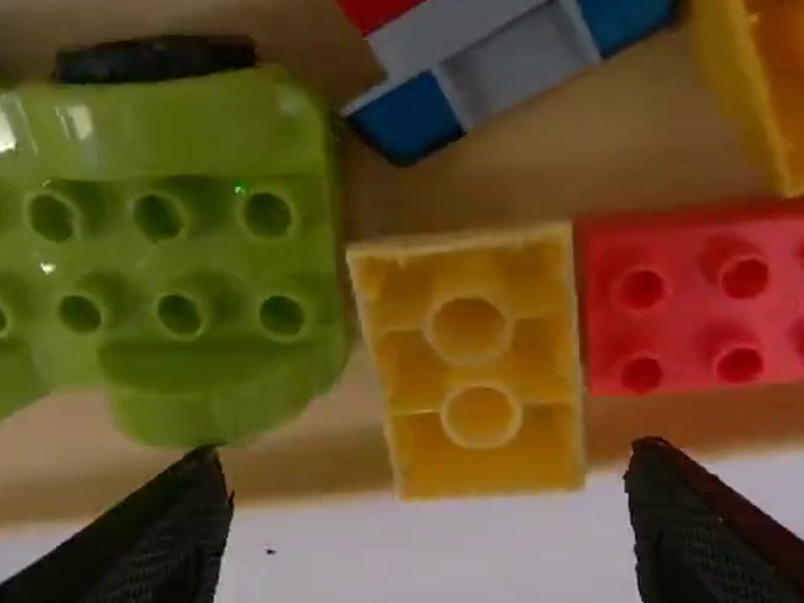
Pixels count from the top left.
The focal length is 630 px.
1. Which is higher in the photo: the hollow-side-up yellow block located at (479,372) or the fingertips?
In the photo, the hollow-side-up yellow block located at (479,372) appears higher than the fingertips.
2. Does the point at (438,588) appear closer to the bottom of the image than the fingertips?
Yes.
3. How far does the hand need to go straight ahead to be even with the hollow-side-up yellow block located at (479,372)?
1 centimetre.
